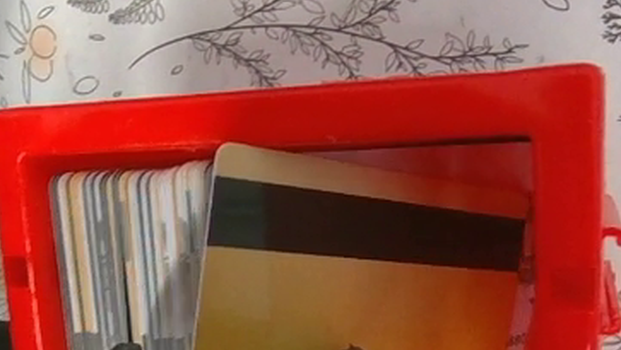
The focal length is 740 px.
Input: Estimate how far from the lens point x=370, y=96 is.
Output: Looks like 5.1 in.
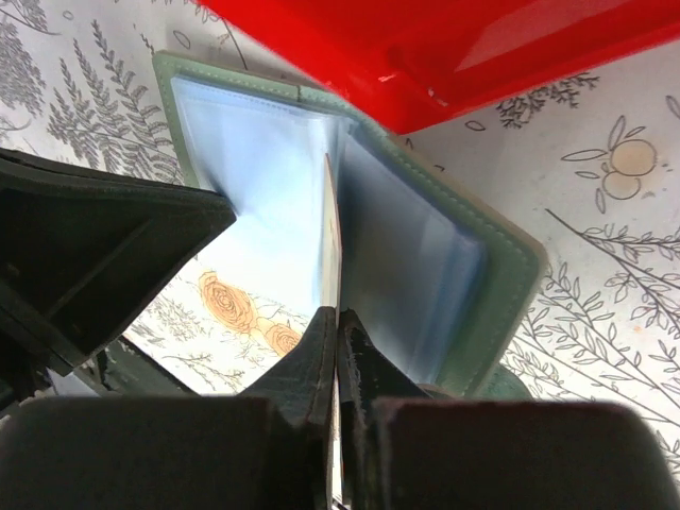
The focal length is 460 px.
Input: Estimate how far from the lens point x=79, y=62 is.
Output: Looks like 8.2 in.
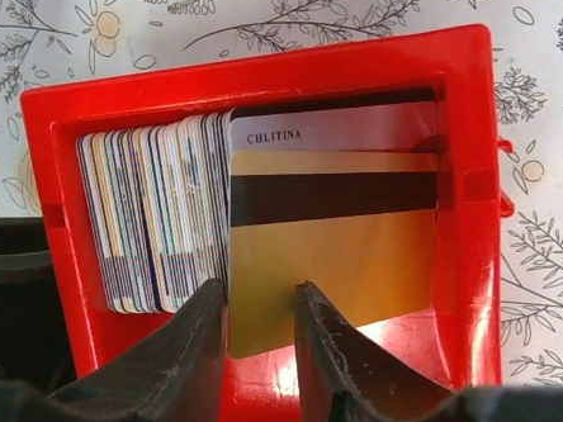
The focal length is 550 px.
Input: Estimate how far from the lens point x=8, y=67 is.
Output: Looks like 9.1 in.
